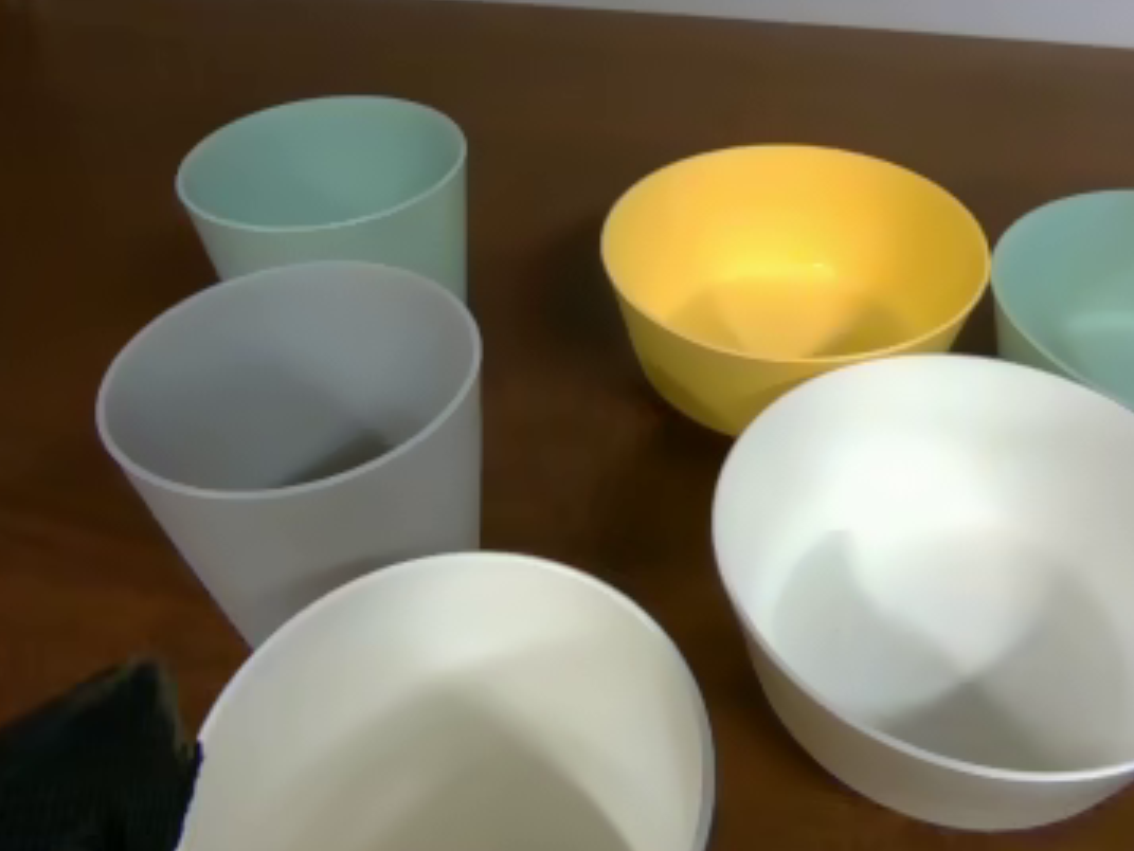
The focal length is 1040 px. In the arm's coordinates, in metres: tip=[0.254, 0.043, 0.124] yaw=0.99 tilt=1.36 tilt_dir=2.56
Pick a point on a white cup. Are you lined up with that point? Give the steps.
White cup: at (449, 754)
Where the gripper would land, going straight down: below the picture
Offset right in the picture ≈ -0.046 m
Offset up in the picture ≈ 0.051 m
Picture right, in the arm's axes = (cos(yaw), sin(yaw)) = (cos(0.99), sin(0.99)) = (0.549, 0.836)
Picture up, in the arm's axes = (-sin(yaw), cos(yaw)) = (-0.836, 0.549)
Move = offset right × picture right + offset up × picture up = -0.046 × (0.549, 0.836) + 0.051 × (-0.836, 0.549) = (-0.068, -0.010) m
Goal = tip + move = (0.254, 0.043) + (-0.068, -0.010) = (0.186, 0.033) m
Distance to move = √((-0.068)² + (-0.010)²) = 0.069 m
Lined up (within 0.02 m)? 0.069 ≥ 0.02, so no
